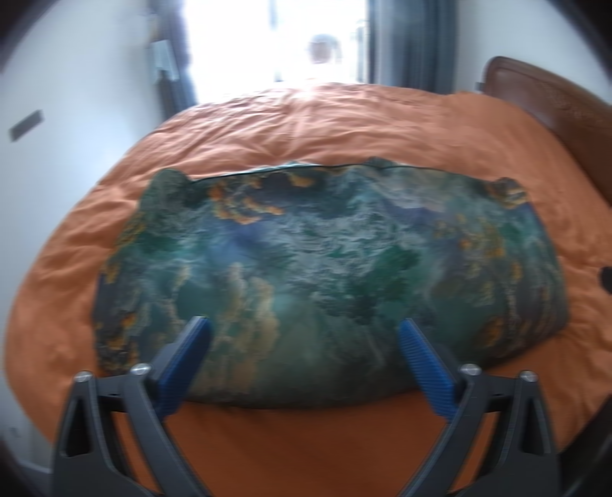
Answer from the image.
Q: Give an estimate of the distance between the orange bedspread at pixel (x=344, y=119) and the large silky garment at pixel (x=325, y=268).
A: ~21.3 inches
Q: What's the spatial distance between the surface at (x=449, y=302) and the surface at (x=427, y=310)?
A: ~0.8 inches
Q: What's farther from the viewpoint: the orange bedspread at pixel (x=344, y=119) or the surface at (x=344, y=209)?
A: The orange bedspread at pixel (x=344, y=119)
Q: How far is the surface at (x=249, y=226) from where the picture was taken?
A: ~8.3 inches
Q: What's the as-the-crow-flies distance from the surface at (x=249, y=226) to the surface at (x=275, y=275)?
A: ~2.4 inches
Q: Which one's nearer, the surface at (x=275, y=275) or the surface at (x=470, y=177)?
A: The surface at (x=275, y=275)
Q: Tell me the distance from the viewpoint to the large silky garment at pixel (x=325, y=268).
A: ~6.8 inches
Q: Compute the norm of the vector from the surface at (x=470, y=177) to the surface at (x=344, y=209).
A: ~8.3 inches
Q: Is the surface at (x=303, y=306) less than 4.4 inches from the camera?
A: Nope
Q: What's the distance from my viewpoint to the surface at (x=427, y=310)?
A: ~5.4 inches
